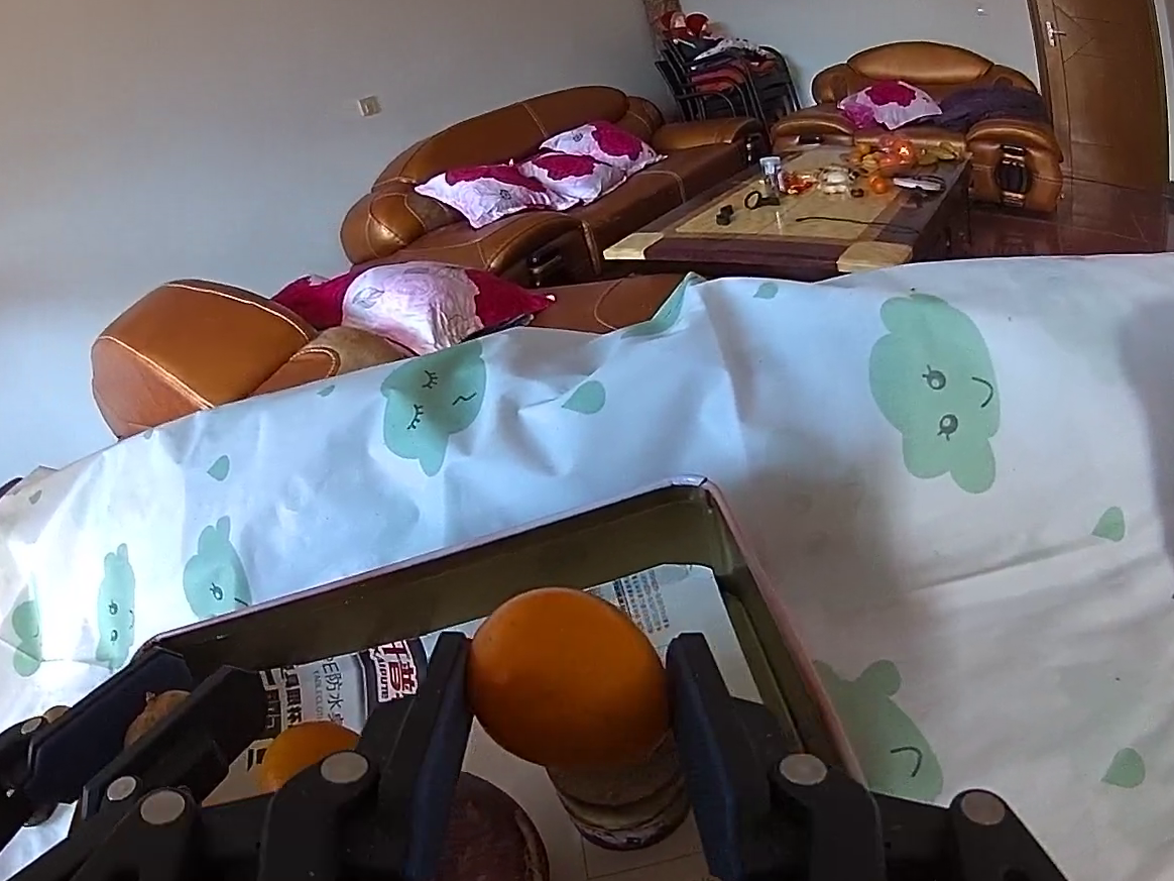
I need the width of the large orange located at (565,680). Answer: roughly 3.5 cm
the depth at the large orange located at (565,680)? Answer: 10.1 cm.
